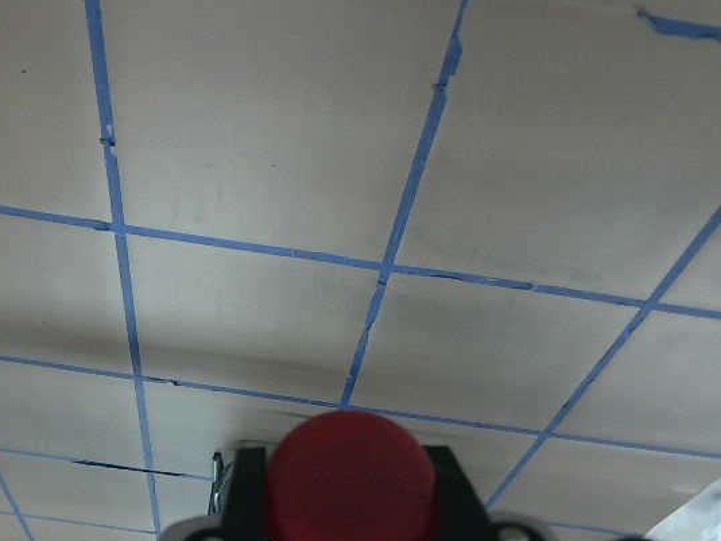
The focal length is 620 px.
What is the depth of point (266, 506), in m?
0.132
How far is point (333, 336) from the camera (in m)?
0.632
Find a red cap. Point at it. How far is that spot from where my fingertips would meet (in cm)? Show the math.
Where the fingertips would meet: pixel (341, 482), depth ≈ 16.0 cm
Red cap: pixel (351, 482), depth ≈ 12.8 cm
Forward = object depth - fingertip depth = 12.8 - 16.0 = -3.2 cm
Right of the fingertips ≈ 0.0 cm
Down from the fingertips ≈ -1.2 cm
Straight-line distance = sqrt(forward^2 + right^2 + down^2) = sqrt((-3.2)^2 + 0.0^2 + (-1.2)^2) = 3.4 cm
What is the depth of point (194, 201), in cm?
52.1
